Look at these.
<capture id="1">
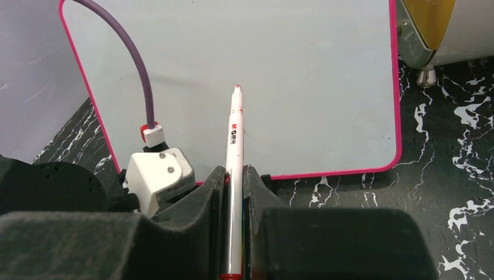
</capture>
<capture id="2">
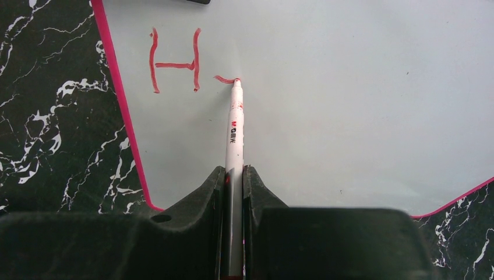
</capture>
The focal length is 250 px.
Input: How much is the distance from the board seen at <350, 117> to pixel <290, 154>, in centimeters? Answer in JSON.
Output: {"result_cm": 6}
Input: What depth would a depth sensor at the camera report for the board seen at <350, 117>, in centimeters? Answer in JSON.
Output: {"result_cm": 21}
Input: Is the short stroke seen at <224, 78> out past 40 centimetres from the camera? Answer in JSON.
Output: {"result": false}
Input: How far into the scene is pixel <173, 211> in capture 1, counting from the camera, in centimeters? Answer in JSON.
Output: {"result_cm": 8}
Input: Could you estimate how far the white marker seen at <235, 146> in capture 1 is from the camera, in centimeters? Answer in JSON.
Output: {"result_cm": 15}
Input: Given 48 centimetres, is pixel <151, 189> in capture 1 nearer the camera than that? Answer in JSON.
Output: {"result": true}
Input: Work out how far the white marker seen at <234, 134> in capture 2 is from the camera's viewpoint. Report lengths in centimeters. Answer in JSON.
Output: {"result_cm": 15}
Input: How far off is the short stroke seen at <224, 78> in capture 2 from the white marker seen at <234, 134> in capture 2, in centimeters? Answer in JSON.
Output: {"result_cm": 5}
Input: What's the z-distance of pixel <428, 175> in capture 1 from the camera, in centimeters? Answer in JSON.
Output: {"result_cm": 31}
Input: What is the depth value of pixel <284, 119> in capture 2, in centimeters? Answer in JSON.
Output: {"result_cm": 21}
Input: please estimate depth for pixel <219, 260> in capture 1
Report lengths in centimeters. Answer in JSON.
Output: {"result_cm": 10}
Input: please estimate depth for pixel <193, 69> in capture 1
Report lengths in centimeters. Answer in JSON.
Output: {"result_cm": 33}
